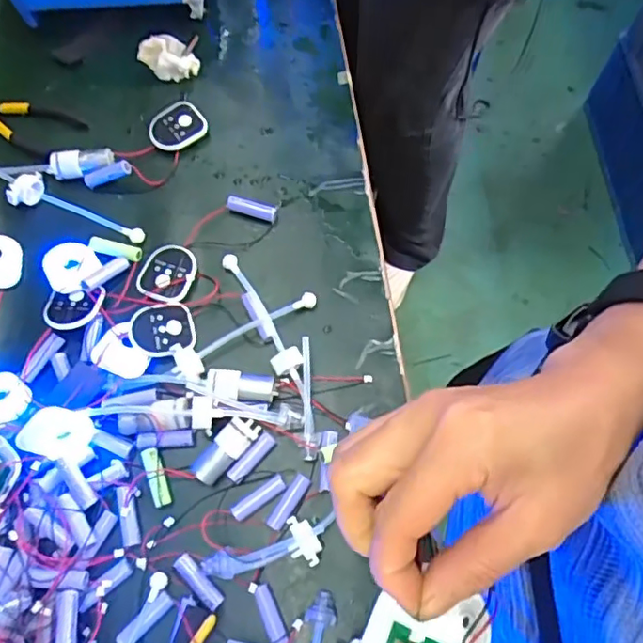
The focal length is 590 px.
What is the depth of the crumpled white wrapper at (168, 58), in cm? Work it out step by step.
Edge pixels: (145, 38), (189, 78)
Actual span ≈ 6.8 cm
Apparent span = √((189 − 145)² + (78 − 38)²) = 59 px
Depth = focal length × actual span / apparent span = 590 × 6.8 / 59 = 68.0 cm
